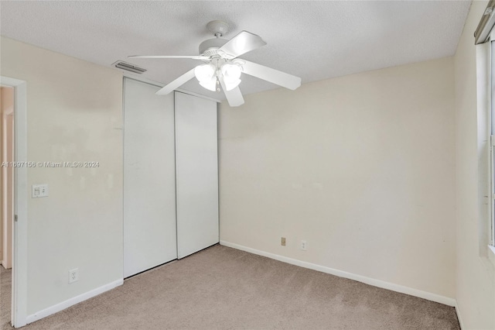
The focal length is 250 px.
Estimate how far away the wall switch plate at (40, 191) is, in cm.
209.6
